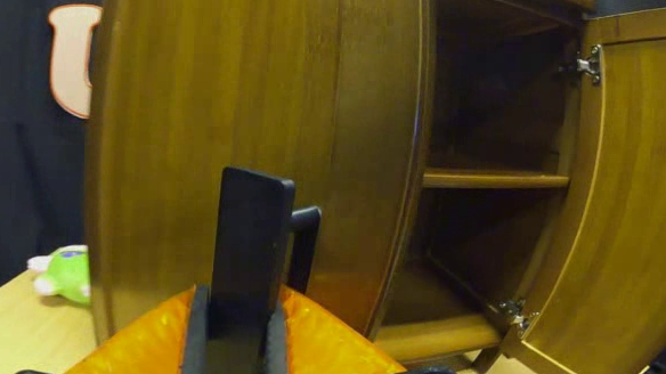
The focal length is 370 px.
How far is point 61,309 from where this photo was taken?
47.3cm

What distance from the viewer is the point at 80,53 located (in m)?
0.638

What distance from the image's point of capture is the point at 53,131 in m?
0.710

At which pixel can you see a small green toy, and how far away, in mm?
(65, 274), 475 mm

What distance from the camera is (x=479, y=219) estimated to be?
638 mm

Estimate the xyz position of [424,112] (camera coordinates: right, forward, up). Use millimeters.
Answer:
(34, 128, 29)

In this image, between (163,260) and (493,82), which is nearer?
(163,260)

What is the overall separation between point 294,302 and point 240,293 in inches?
0.80

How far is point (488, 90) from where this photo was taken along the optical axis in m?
0.604

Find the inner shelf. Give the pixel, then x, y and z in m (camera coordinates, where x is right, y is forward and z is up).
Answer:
(493,177), at (0.182, 0.386, 0.004)

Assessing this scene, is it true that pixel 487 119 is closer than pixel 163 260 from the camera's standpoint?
No

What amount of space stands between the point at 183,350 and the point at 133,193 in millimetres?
199

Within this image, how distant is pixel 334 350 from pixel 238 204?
6.1 cm

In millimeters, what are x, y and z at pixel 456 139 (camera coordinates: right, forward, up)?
(258, 717, 97)

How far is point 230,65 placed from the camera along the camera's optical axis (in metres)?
0.180

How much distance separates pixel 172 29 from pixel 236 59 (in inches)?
2.93

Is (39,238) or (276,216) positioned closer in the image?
(276,216)

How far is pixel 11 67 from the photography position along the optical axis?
2.054 feet

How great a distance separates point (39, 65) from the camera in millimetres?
645
